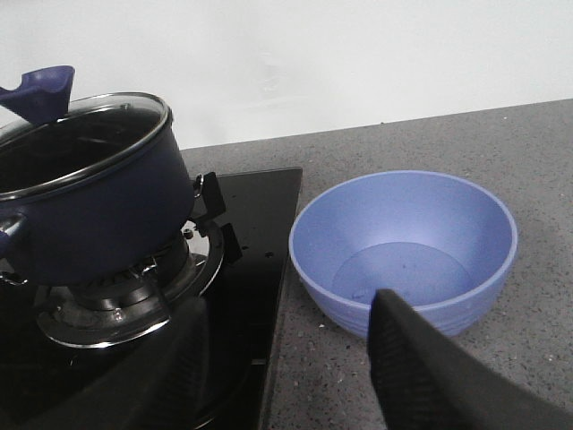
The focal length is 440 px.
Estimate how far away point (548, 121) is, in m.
0.518
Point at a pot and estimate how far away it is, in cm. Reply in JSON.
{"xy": [96, 185], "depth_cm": 29.4}
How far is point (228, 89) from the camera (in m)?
0.596
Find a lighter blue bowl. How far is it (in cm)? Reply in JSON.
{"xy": [428, 236], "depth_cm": 36.6}
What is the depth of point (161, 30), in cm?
55.6
